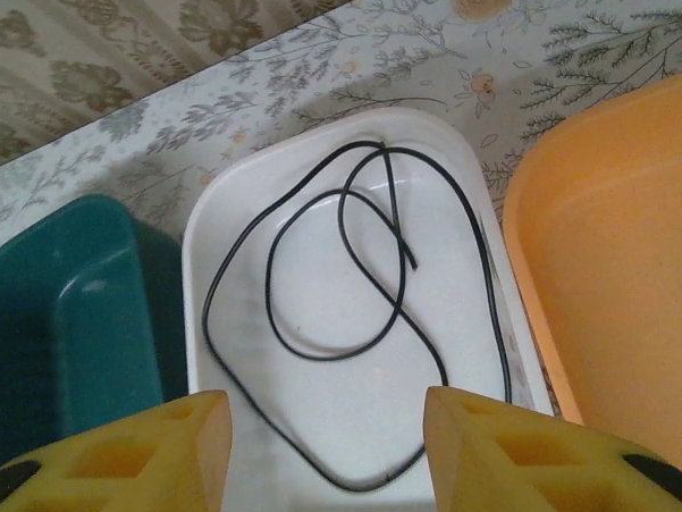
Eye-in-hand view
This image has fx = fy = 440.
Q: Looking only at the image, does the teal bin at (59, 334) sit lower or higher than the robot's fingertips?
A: Higher.
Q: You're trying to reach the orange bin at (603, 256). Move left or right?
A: Right.
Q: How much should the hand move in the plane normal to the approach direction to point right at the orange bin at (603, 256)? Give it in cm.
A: 14.0 centimeters to the right, then 2.7 centimeters down.
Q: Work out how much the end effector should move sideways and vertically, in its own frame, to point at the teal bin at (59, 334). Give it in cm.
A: 21.3 centimeters to the left, then 14.7 centimeters down.
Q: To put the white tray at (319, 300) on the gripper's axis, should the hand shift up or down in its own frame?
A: Down.
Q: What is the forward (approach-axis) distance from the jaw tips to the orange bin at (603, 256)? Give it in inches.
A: About 4.9 inches.
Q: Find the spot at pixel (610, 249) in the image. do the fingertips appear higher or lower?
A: Lower.
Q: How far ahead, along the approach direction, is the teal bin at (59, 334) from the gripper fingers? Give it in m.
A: About 0.225 meters.
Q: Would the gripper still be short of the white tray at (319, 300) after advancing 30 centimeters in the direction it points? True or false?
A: False.
